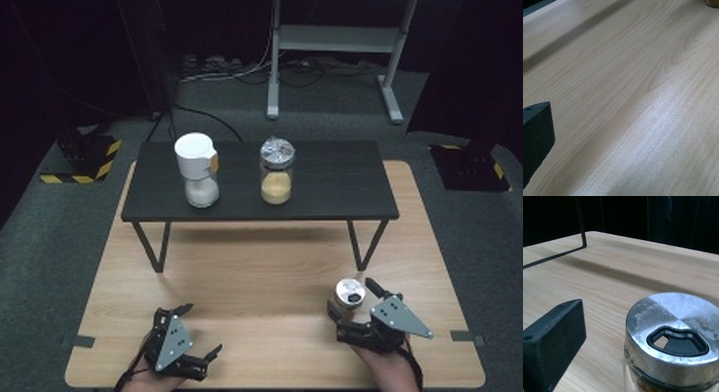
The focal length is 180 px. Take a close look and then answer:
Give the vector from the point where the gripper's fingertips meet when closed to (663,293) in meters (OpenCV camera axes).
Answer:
(-0.001, -0.009, -0.004)

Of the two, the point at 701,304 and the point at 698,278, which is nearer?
the point at 701,304

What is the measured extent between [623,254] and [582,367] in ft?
1.126

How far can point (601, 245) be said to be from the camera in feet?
1.812

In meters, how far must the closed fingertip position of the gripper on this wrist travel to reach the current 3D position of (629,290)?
0.209

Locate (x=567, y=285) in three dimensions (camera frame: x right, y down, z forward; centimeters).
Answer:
(-9.6, -1.6, 34.5)

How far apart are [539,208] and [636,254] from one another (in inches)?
39.02

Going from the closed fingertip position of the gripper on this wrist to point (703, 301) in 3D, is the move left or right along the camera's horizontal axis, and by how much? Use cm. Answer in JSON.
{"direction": "right", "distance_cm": 2.1}

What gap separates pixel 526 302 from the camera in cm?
30.5

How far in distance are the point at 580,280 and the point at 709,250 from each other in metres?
1.919

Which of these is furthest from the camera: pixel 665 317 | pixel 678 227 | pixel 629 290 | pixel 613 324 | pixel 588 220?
pixel 678 227

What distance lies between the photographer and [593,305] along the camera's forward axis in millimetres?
284

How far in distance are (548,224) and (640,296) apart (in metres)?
1.179

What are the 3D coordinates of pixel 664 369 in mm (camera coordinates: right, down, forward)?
(17, 30, 69)

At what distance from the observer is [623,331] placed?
0.231 m

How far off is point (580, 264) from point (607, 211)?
123.3 cm

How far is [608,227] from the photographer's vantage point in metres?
1.572

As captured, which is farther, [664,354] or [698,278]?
[698,278]

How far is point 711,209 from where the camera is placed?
1702mm

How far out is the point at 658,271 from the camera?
14.88 inches

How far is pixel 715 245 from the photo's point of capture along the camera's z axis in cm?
181.4

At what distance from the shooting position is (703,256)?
1.477 feet

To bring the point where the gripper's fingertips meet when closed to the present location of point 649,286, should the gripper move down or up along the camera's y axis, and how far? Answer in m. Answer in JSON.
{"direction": "up", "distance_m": 0.023}

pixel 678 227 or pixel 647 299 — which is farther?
pixel 678 227

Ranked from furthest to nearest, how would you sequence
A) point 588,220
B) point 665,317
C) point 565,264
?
point 588,220 > point 565,264 > point 665,317

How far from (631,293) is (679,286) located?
0.092 meters

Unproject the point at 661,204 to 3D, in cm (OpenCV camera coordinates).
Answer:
(32.5, -72.1, 139.0)
